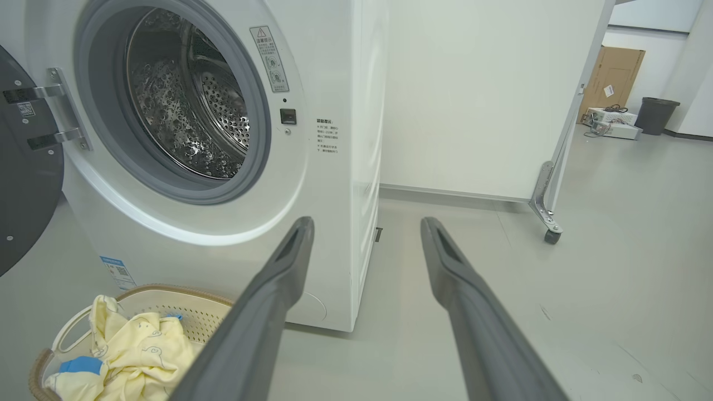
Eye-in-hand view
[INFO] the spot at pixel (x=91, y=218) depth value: 51.9 cm
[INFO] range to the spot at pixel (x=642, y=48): 211.8 cm
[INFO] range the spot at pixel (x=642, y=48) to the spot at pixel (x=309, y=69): 328.1 cm
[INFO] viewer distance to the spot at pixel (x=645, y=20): 203.4 cm
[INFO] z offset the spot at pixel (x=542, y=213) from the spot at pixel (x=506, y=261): 13.5 cm
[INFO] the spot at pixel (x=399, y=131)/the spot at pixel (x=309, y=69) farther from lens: the spot at pixel (x=399, y=131)
